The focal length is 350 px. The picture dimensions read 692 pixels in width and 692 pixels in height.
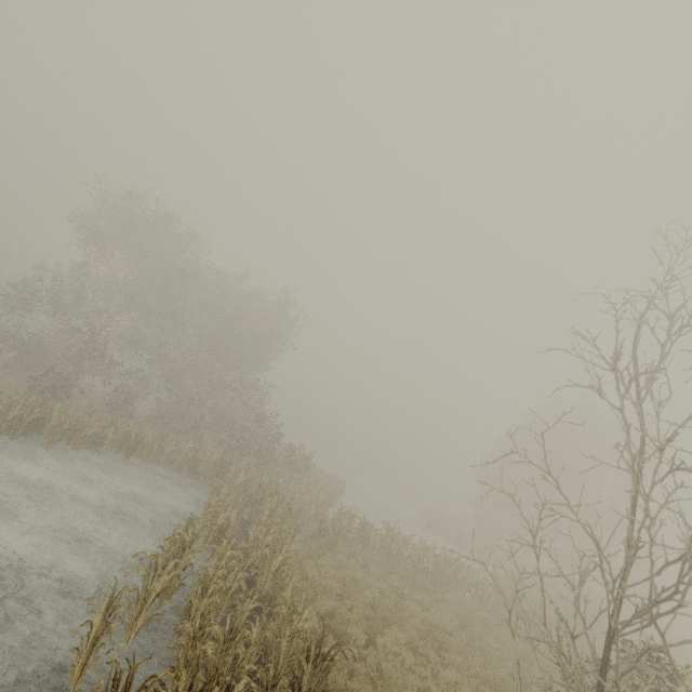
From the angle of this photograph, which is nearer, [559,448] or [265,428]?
[265,428]

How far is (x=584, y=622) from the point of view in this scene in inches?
253

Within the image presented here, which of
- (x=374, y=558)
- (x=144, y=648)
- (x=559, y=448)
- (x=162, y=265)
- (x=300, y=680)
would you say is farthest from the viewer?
(x=559, y=448)

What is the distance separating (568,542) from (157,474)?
34397 millimetres

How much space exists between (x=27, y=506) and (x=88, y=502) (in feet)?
6.22

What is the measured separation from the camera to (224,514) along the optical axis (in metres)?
11.6

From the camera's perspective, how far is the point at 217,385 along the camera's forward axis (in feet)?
93.6

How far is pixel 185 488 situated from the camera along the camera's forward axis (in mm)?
17266

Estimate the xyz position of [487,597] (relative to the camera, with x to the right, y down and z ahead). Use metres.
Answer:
(6.41, 11.43, 15.73)

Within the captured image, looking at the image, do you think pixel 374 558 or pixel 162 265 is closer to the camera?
pixel 374 558

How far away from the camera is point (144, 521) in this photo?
39.1ft

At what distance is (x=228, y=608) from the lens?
26.8ft

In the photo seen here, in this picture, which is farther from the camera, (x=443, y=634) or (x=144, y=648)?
(x=443, y=634)

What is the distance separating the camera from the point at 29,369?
27.3m

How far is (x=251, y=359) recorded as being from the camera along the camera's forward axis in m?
29.7

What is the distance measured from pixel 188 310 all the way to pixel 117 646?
24927 mm

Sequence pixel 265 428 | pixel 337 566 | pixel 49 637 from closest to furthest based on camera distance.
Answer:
1. pixel 49 637
2. pixel 337 566
3. pixel 265 428

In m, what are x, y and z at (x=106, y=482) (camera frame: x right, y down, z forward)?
(-9.67, 5.53, 13.98)

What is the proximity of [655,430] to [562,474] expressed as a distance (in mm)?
10243

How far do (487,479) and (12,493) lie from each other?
111 feet

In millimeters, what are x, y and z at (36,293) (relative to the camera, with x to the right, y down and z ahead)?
(-23110, -3912, 25812)
